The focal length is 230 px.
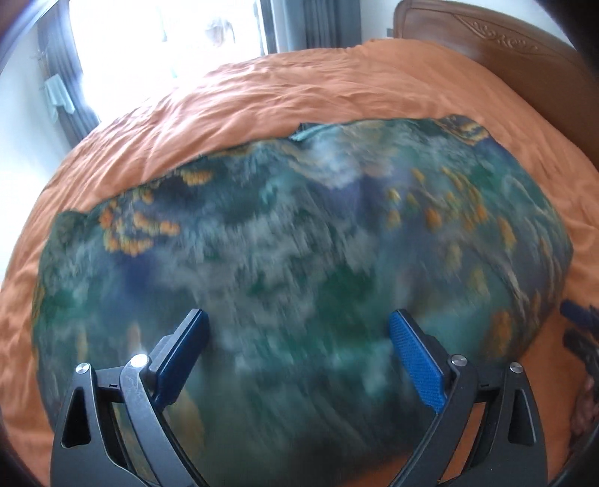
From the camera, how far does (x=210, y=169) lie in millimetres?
221

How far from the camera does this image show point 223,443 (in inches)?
3.34

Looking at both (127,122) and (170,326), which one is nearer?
(170,326)

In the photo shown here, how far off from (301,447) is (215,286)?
0.356 feet

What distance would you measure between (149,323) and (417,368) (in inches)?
6.18

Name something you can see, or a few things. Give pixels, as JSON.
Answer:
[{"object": "garment", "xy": [299, 232]}]

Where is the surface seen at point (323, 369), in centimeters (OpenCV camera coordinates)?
(1.4, 6.1, 10.9)

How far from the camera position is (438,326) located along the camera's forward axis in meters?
0.114

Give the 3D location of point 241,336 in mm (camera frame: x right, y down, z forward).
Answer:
(-31, 48, 122)

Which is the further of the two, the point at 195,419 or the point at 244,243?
the point at 244,243

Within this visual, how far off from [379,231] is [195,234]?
136 mm

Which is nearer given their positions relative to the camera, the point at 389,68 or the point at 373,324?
the point at 373,324

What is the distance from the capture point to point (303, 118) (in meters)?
0.331

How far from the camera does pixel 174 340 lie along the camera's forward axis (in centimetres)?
9.0

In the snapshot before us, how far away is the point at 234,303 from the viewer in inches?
5.30

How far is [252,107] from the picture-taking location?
1.251 ft

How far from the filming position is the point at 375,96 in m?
0.410

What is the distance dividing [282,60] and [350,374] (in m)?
1.213
